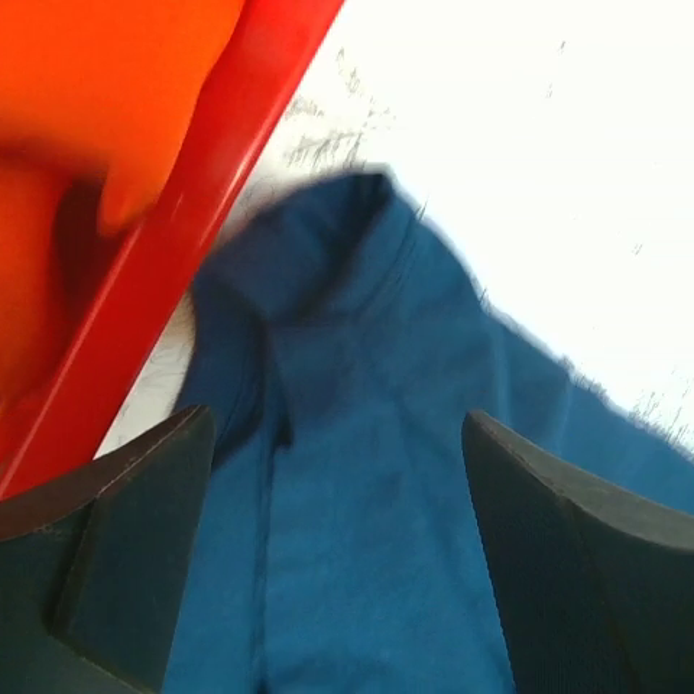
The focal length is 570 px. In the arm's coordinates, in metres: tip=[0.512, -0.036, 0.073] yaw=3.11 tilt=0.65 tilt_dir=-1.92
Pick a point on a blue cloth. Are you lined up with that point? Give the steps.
Blue cloth: at (352, 346)
Going straight down, the gripper lands at: (301, 367)
Gap right in the image ≈ 0.018 m
Gap up in the image ≈ 0.007 m
Image right, in the arm's axes = (cos(yaw), sin(yaw)) = (cos(3.11), sin(3.11)) = (-1.000, 0.032)
Image up, in the arm's axes = (-sin(yaw), cos(yaw)) = (-0.032, -1.000)
Move = gap right × image right + gap up × image up = 0.018 × (-1.000, 0.032) + 0.007 × (-0.032, -1.000) = (-0.018, -0.006) m
Target = tip + move = (0.512, -0.036) + (-0.018, -0.006) = (0.494, -0.042) m
Length of the move = √((-0.018)² + (-0.006)²) = 0.019 m
Lined up (within 0.02 m)? 0.019 < 0.02, so yes
